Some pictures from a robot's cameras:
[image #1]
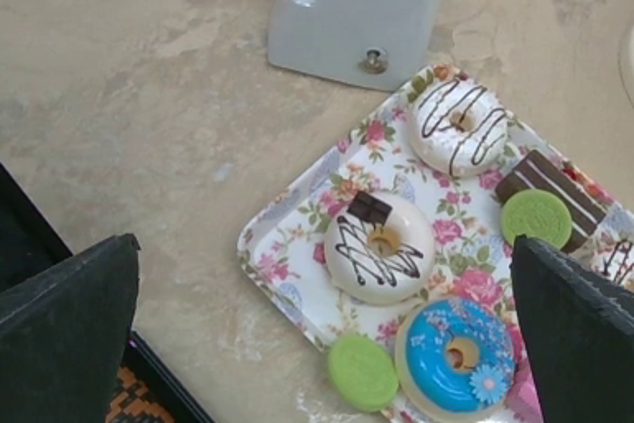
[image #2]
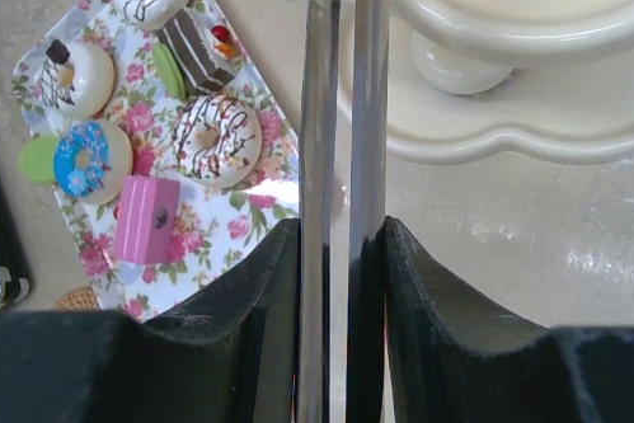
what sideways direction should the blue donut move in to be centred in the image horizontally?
right
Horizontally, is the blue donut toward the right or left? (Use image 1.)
right
